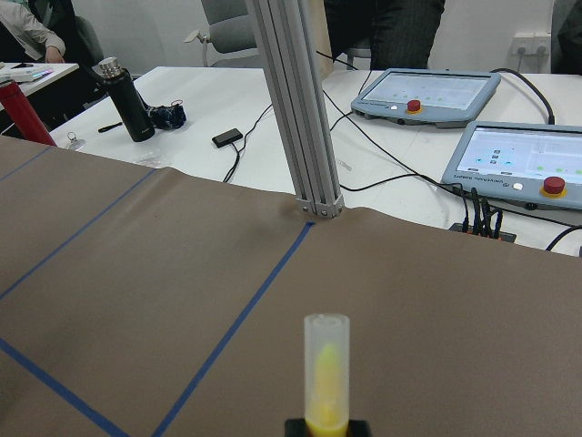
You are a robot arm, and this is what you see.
* **more remote of pixel (149, 218) and pixel (217, 45):** Pixel (217, 45).
* **more remote of pixel (54, 184) and pixel (137, 371):** Pixel (54, 184).
* **more remote of pixel (408, 100) and pixel (68, 316):** Pixel (408, 100).
* **distance from camera to pixel (354, 25):** 140.9 centimeters.
* **3D dist pixel (54, 184) to pixel (408, 100):** 82.3 centimeters.
